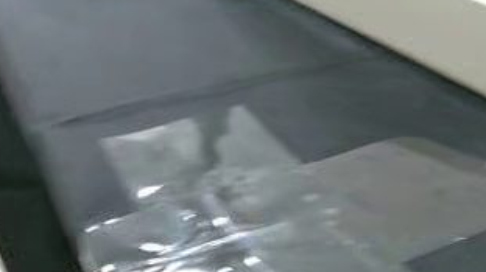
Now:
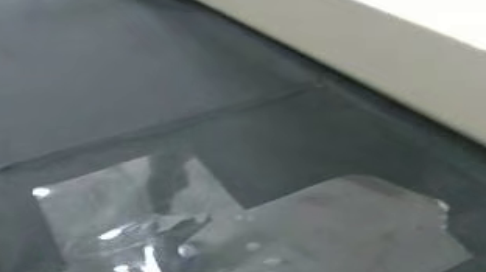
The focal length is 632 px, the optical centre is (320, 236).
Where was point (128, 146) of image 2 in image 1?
[188, 104]
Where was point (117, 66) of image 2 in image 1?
[174, 31]
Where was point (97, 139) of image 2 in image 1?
[158, 97]
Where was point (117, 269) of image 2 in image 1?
[183, 213]
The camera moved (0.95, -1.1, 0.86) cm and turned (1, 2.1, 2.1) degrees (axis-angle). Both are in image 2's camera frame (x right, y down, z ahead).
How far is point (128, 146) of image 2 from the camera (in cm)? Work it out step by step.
In image 1: (188, 104)
Lens distortion: small
With the camera's turn undone = (188, 104) rotated by (-1, -2.1, -2.1) degrees = (160, 120)
Shift in x = 160 - 128 = 32 px
Pixels from centre = 160 - 320 = -160 px
Depth = (focal length * move right - pixels from centre * move ahead) / shift = (632 * 0.95 - (-160) * 0.86) / 32 = (600.4 - (-137.6)) / 32 = 738 / 32 = 23.1 cm
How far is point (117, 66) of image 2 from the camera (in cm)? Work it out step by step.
In image 1: (174, 31)
Lens distortion: small
With the camera's turn undone = (174, 31) rotated by (-1, -2.1, -2.1) degrees = (143, 47)
Shift in x = 143 - 117 = 26 px
Pixels from centre = 143 - 320 = -177 px
Depth = (focal length * move right - pixels from centre * move ahead) / shift = (632 * 0.95 - (-177) * 0.86) / 26 = (600.4 - (-152.22)) / 26 = 752.62 / 26 = 28.9 cm
